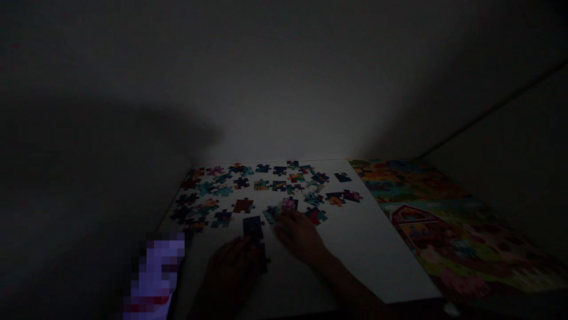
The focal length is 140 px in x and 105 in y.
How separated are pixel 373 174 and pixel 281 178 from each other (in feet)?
1.089

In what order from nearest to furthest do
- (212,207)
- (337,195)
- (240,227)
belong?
(240,227) < (212,207) < (337,195)

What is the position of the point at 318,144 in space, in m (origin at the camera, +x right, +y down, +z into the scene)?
(0.149, -0.088, 0.560)

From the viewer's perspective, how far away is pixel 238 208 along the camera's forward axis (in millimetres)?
379

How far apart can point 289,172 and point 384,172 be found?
1.130ft

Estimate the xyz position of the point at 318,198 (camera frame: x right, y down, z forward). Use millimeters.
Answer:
(110, 150, 409)

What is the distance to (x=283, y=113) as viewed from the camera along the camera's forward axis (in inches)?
21.80

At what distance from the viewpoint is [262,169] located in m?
0.499

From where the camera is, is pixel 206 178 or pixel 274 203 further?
pixel 206 178

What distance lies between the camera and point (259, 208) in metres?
0.381

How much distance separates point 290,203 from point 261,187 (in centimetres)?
10.9

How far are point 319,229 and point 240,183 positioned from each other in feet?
0.925

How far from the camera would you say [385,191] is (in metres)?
0.439

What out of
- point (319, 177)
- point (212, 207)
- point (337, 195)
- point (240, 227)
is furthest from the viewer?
point (319, 177)

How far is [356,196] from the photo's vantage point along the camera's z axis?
0.420 metres

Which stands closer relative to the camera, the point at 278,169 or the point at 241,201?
the point at 241,201

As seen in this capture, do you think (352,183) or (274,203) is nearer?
(274,203)

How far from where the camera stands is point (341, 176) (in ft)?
1.575

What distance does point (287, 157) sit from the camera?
1.783ft

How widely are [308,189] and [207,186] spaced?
322 millimetres

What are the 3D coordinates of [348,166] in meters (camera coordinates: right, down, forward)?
(0.252, 0.030, 0.522)

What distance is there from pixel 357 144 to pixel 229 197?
0.545 meters

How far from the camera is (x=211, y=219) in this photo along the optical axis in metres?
0.357
